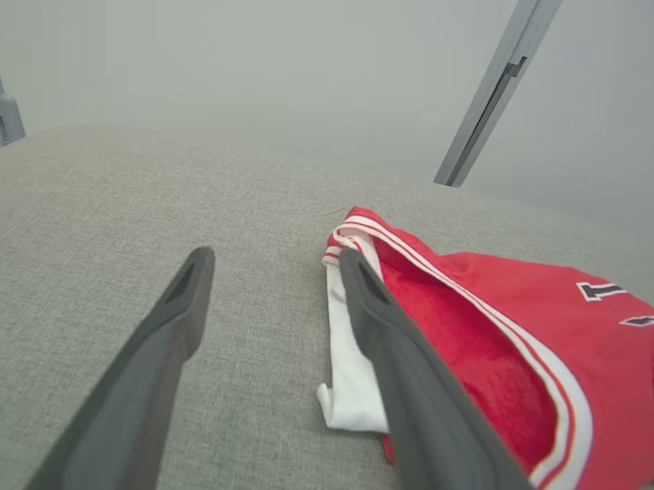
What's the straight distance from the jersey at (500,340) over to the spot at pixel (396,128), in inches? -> 22.7 inches
